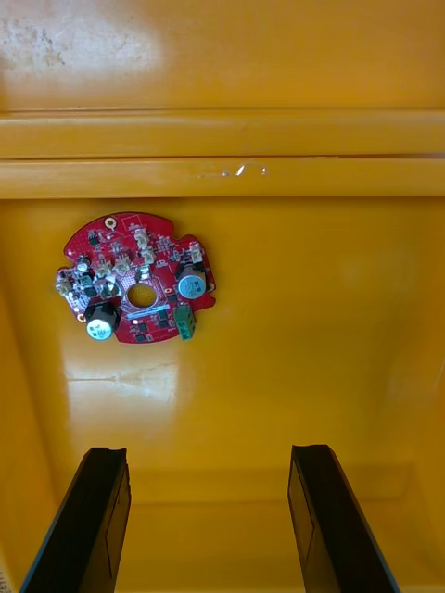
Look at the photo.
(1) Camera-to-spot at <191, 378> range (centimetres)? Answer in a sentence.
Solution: That's 26.0 cm.
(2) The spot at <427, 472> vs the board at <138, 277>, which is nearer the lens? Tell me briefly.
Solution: Should be the board at <138, 277>.
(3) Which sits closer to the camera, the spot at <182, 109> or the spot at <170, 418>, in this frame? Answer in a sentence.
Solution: It looks like the spot at <182, 109> is nearer.
